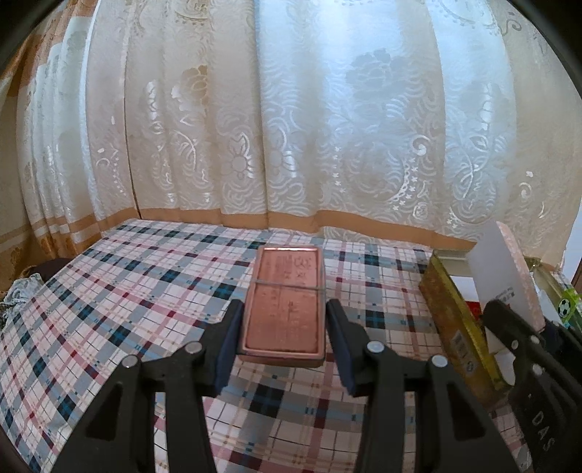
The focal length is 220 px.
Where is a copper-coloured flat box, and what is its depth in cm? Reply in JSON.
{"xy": [283, 303], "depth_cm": 11.3}
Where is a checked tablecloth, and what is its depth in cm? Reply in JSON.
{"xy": [127, 283], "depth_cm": 24.5}
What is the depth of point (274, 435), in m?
0.113
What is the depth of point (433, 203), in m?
0.281
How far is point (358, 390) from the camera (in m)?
0.064
